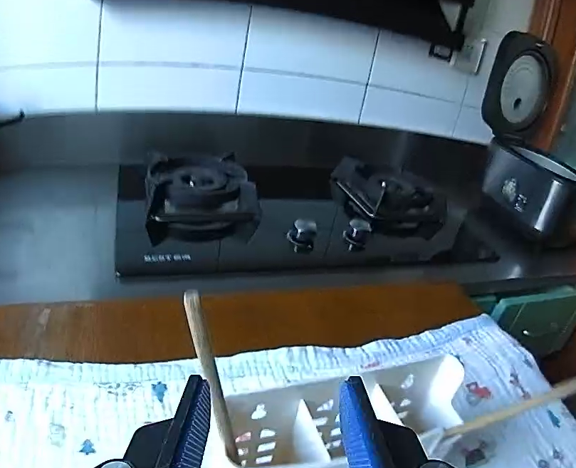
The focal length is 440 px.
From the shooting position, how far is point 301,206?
2.957ft

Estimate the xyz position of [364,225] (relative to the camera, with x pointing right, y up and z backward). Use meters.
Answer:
(0.140, 0.017, -0.805)

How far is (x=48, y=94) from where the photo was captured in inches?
33.64

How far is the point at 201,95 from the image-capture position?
0.983 meters

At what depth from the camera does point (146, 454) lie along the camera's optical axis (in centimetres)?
8.2

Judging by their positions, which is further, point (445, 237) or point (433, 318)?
point (445, 237)

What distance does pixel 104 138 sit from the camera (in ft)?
3.038

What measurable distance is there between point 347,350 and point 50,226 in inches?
21.10

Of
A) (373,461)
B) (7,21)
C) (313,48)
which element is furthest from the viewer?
(313,48)

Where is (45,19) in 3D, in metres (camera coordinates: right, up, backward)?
(-0.515, 0.481, -0.767)

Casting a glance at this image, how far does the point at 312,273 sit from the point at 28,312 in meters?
0.431

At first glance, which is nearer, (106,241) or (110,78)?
(106,241)

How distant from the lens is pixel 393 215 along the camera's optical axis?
91.6cm

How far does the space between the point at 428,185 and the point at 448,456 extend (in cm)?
70.1

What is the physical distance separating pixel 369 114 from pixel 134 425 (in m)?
0.987

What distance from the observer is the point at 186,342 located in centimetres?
49.7

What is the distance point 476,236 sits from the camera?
3.081 feet

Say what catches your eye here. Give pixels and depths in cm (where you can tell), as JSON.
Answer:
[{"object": "wooden handle", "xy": [208, 374]}, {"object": "printed cloth", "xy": [0, 445], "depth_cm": 31.3}]
